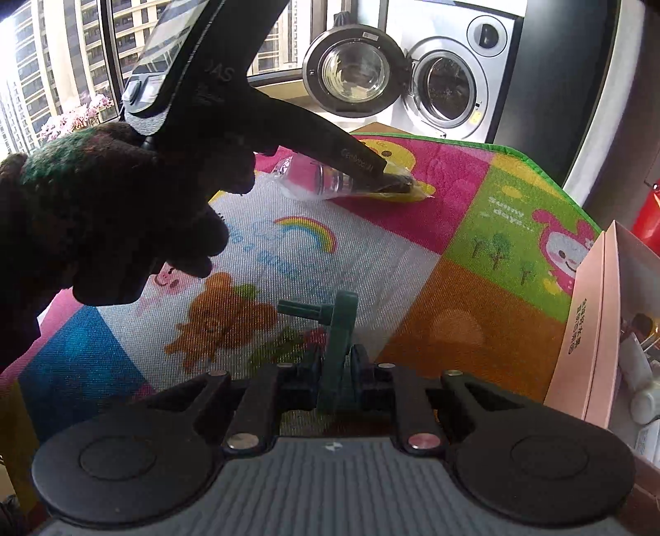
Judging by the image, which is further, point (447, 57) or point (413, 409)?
point (447, 57)

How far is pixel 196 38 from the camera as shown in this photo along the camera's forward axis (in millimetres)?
84

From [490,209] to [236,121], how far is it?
0.253m

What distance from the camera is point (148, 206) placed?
0.370 ft

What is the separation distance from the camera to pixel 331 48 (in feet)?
3.735

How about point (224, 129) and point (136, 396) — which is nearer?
point (224, 129)

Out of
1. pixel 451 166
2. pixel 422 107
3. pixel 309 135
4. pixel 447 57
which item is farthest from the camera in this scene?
pixel 422 107

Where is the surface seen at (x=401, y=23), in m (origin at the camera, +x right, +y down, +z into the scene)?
(0.329, -1.262, 1.105)

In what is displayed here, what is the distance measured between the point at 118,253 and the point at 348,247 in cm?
16.0

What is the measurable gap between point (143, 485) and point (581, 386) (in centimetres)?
17.8

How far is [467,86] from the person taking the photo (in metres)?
1.052

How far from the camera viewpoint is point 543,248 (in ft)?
0.799

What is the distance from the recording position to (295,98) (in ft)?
6.128

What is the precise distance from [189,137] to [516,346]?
0.737 ft

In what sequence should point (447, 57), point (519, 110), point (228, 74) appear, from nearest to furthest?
1. point (228, 74)
2. point (519, 110)
3. point (447, 57)

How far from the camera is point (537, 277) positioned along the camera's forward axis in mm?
219

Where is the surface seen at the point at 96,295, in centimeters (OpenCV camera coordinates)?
(-11.2, 0.8, 11.2)

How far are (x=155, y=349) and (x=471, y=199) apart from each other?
0.307m

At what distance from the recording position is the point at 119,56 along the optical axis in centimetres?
110.6

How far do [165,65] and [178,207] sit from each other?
2.60 inches

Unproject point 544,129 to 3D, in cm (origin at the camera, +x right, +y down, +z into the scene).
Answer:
(76.7, -54.6, 83.2)

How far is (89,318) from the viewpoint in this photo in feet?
0.570

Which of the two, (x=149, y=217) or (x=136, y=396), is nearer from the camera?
(x=149, y=217)
